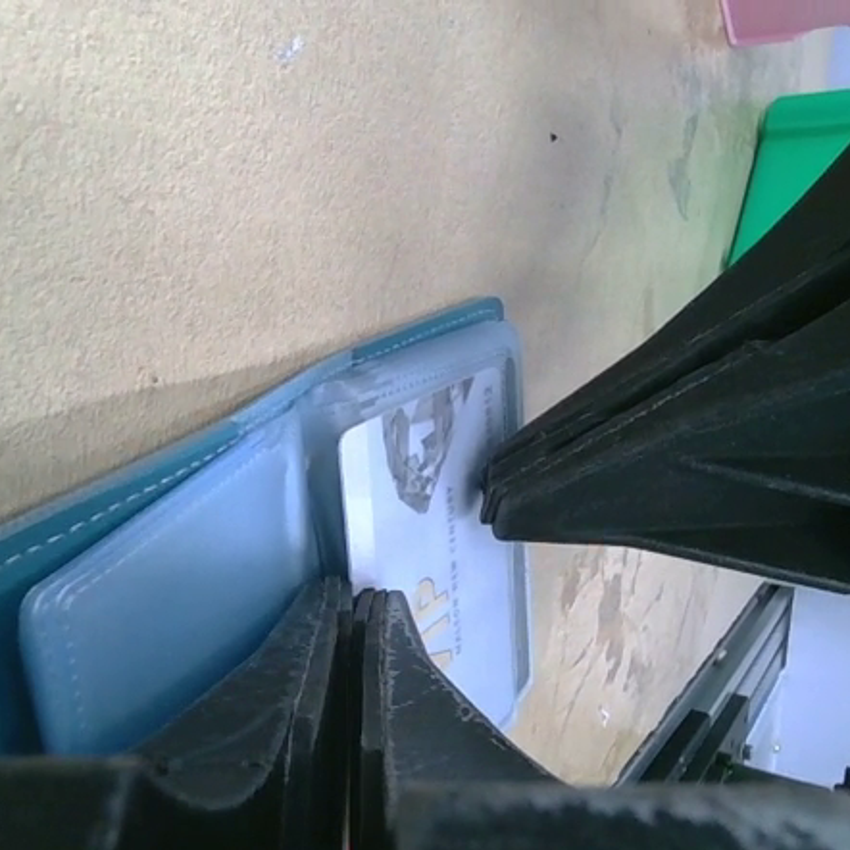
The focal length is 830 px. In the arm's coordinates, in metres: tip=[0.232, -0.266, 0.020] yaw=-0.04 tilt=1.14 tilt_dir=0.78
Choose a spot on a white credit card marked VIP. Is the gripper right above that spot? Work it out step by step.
White credit card marked VIP: pixel (425, 552)
Going straight down, the gripper lands at: (295, 590)
Offset right in the image ~ 0.017 m
Offset up in the image ~ 0.007 m
Image right, in the arm's axes = (cos(yaw), sin(yaw)) = (cos(-0.04), sin(-0.04)) = (0.999, -0.040)
Image up, in the arm's axes = (-sin(yaw), cos(yaw)) = (0.040, 0.999)
Move = offset right * image right + offset up * image up = 0.017 * (0.999, -0.040) + 0.007 * (0.040, 0.999) = (0.017, 0.006) m
Goal = tip + move = (0.232, -0.266) + (0.017, 0.006) = (0.249, -0.260) m
Distance to move = sqrt(0.017**2 + 0.006**2) = 0.018 m
Lined up (within 0.02 m)? 0.018 < 0.02, so yes
